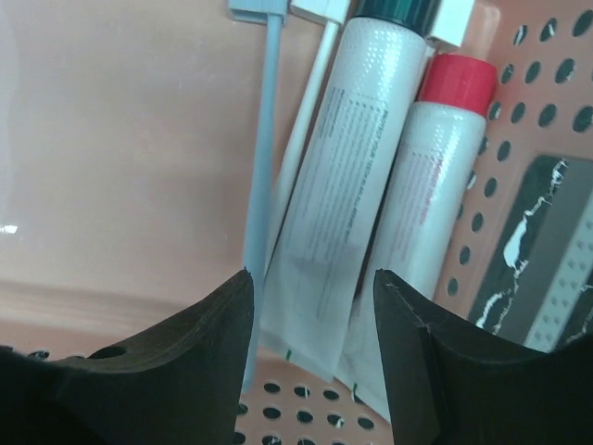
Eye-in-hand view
How far away does the spot at pixel [14, 297] sit from the point where this was shot?
[a] 15.2 inches [b] 7.7 inches [c] 10.8 inches [d] 21.3 inches
b

Work out how far the spot at pixel [273, 275] is from the camera's viewpoint.
[a] 4.7 inches [b] 7.1 inches
b

Between the spot at pixel [170, 367] and the spot at pixel [275, 146], which is at greater depth?
[a] the spot at pixel [275, 146] [b] the spot at pixel [170, 367]
a

From the camera, how far is the spot at pixel [264, 248]?
[a] 3.9 inches [b] 6.9 inches
b

Estimate the distance that separates the spot at pixel [275, 146] and the spot at pixel [273, 275].
[a] 4.2 inches [b] 7.9 inches [c] 2.2 inches [d] 14.7 inches
c

How far away from the viewer does the spot at pixel [444, 190] sit?
[a] 3.1 inches [b] 1.5 inches [c] 6.3 inches [d] 12.8 inches
c

Range to the spot at pixel [10, 43]?
[a] 13.2 inches [b] 6.4 inches
b

What's the spatial distance between the spot at pixel [264, 248] and the spot at pixel [444, 190]?
[a] 3.1 inches [b] 6.4 inches
a

